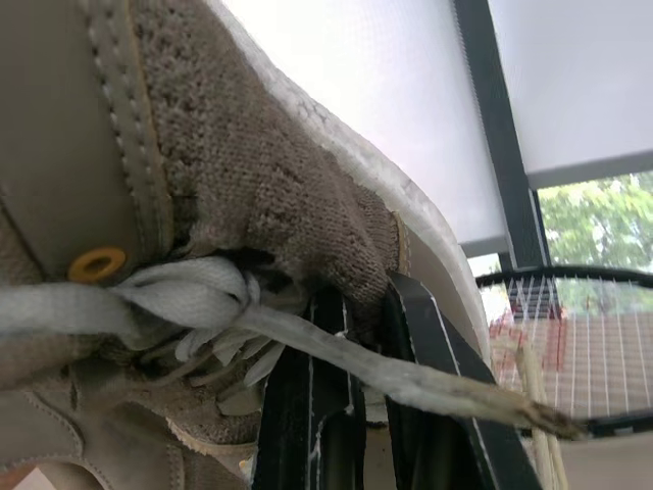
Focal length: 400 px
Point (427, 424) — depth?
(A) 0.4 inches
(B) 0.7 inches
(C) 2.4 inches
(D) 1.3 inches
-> (C) 2.4 inches
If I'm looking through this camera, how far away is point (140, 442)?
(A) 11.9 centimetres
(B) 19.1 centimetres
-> (A) 11.9 centimetres
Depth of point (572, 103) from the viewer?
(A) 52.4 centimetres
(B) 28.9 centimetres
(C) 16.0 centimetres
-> (A) 52.4 centimetres
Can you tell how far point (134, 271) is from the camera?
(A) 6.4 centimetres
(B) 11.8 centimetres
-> (A) 6.4 centimetres
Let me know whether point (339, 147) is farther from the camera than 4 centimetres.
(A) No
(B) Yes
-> (B) Yes
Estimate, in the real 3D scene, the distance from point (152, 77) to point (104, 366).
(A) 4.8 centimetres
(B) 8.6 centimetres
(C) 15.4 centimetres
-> (A) 4.8 centimetres
